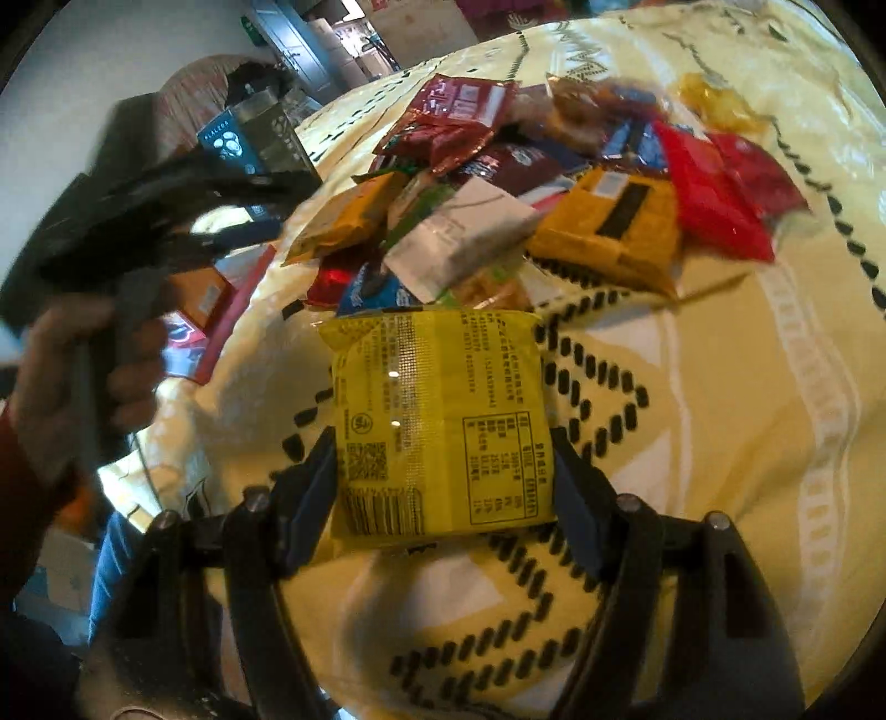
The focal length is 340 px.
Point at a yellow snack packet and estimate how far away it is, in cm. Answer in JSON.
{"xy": [441, 423], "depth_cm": 10.6}
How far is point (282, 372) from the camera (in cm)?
21.8
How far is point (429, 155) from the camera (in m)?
0.211
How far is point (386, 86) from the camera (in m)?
0.781
